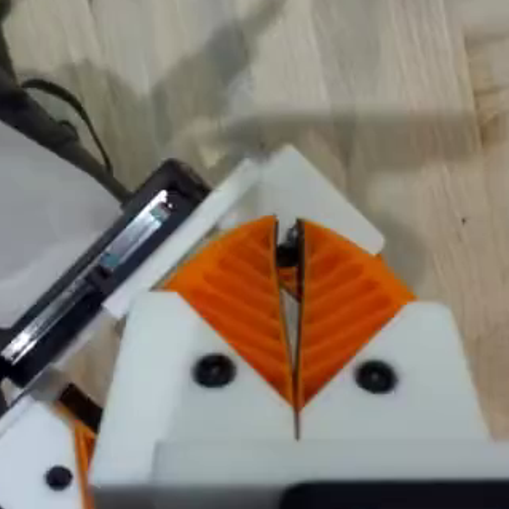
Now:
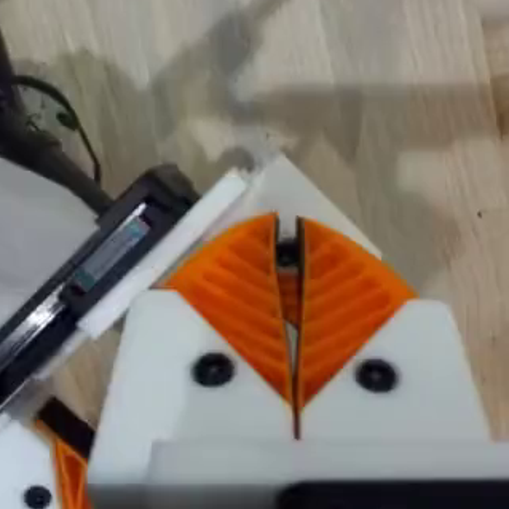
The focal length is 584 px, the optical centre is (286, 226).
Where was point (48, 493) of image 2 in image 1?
[69, 474]
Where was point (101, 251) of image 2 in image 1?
[122, 238]
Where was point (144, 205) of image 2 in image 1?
[164, 192]
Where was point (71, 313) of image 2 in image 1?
[95, 296]
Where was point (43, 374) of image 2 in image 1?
[61, 361]
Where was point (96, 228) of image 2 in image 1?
[121, 214]
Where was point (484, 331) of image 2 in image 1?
[468, 332]
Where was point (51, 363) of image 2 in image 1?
[71, 348]
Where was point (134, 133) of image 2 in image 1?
[134, 140]
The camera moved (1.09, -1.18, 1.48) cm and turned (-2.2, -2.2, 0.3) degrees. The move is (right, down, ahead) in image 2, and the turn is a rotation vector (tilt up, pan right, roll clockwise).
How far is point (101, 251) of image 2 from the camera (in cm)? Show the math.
Same point in image 1: (122, 238)
Lens distortion: small
With the camera's turn undone = (122, 238) rotated by (2.2, 2.2, -0.3) degrees = (146, 216)
Shift in x = 146 - 101 = 45 px
Pixels from centre = 146 - 286 = -140 px
Depth = (focal length · move right - pixels from centre · move ahead) / shift = (584 · 1.09 - (-140) · 1.48) / 45 = (636.56 - (-207.2)) / 45 = 843.76 / 45 = 18.8 cm
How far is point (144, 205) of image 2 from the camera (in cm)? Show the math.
Same point in image 1: (164, 192)
Lens distortion: small
With the camera's turn undone = (164, 192) rotated by (2.2, 2.2, -0.3) degrees = (187, 170)
Shift in x = 187 - 144 = 43 px
Pixels from centre = 187 - 286 = -99 px
Depth = (focal length · move right - pixels from centre · move ahead) / shift = (584 · 1.09 - (-99) · 1.48) / 43 = (636.56 - (-146.52)) / 43 = 783.08 / 43 = 18.2 cm
